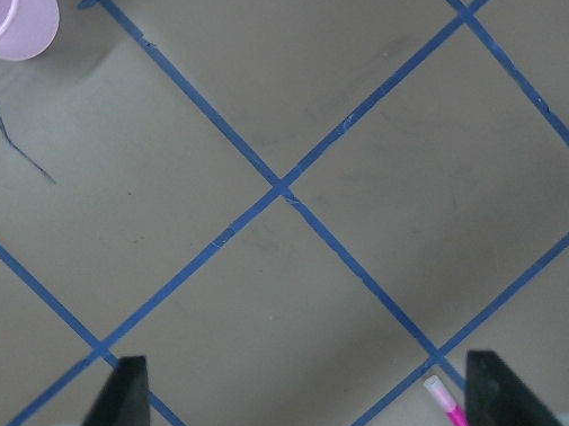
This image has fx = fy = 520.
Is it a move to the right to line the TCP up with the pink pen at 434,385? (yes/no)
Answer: yes
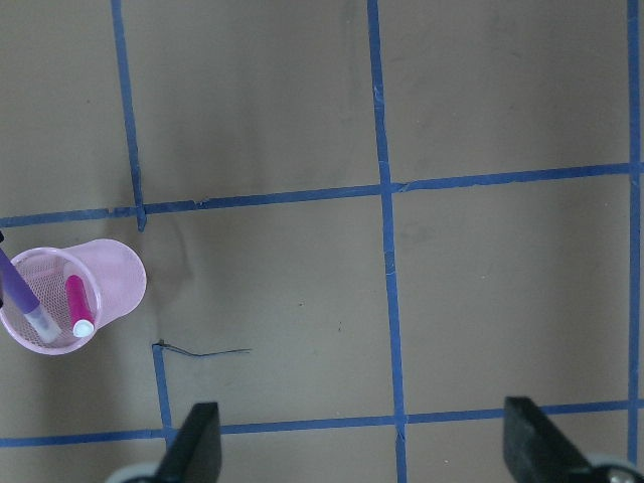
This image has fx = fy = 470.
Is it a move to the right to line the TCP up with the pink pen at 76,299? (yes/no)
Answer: no
